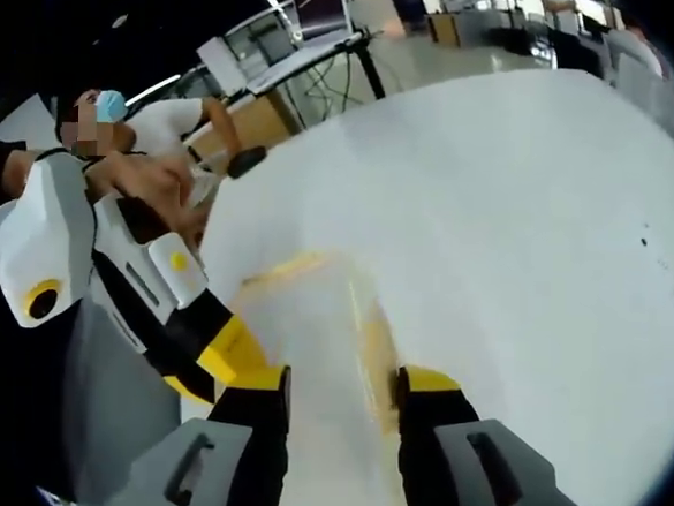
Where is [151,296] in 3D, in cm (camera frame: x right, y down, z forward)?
(-8.0, 1.8, 8.3)

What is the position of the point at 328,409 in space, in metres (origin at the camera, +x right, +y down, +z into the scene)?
(-0.007, 0.124, 0.165)

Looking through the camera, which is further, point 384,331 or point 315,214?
point 315,214

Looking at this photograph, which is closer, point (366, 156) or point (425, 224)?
point (425, 224)

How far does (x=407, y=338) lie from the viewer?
0.175 meters

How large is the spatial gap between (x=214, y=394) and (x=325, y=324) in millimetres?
113

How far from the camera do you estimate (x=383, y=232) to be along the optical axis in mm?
243

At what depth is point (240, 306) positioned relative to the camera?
0.877ft

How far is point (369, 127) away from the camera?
0.383 meters

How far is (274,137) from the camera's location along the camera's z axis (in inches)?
64.10

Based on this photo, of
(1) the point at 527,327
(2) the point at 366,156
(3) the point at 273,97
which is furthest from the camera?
(3) the point at 273,97

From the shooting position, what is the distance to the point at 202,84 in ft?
12.874

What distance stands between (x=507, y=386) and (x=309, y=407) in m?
0.155

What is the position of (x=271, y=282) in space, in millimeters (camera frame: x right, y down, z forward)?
(-74, 33, 266)

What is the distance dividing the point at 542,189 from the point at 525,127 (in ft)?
0.469

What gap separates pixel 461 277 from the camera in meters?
0.183

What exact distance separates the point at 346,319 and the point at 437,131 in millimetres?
291

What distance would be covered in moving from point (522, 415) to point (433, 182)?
9.59 inches

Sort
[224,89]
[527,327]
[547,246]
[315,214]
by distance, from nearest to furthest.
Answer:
[527,327], [547,246], [315,214], [224,89]

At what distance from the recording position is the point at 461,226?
0.685 ft

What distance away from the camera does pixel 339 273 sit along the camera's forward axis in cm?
23.5

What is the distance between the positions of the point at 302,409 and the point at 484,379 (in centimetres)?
14.5

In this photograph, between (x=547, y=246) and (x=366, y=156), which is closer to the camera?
(x=547, y=246)
